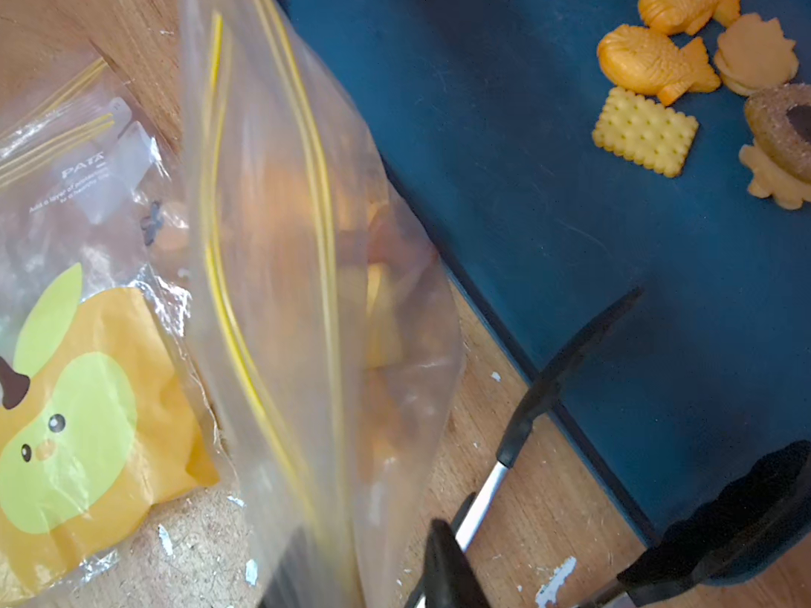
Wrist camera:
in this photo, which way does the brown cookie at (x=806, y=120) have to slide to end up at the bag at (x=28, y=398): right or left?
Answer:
Left.
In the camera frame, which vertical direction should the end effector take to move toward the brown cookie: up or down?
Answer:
Up.
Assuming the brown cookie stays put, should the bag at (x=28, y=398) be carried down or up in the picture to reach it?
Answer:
Up.
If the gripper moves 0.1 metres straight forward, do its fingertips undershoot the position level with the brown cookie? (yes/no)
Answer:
Yes.
